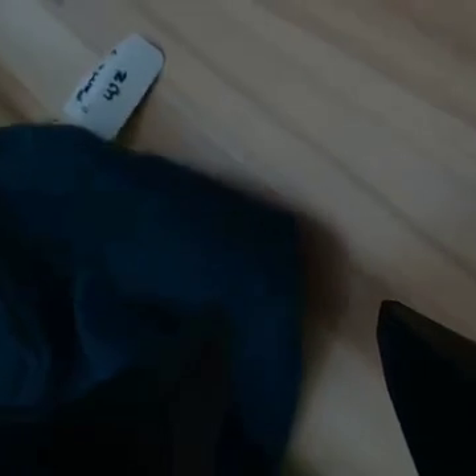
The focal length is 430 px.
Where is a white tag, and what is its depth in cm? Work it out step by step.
Location: (113, 87)
Edge pixels: (85, 127), (146, 40)
Size in pixels = √((146 − 85)² + (127 − 40)²) = 106 px
Real size ≈ 4.9 cm
Depth = focal length × real size ÷ size in pixels = 430 × 4.9 ÷ 106 = 19.9 cm
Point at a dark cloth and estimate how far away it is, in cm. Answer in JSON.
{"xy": [50, 225], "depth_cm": 19.8}
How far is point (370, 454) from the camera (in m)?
0.155
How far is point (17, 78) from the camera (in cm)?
24.6
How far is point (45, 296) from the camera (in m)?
0.195
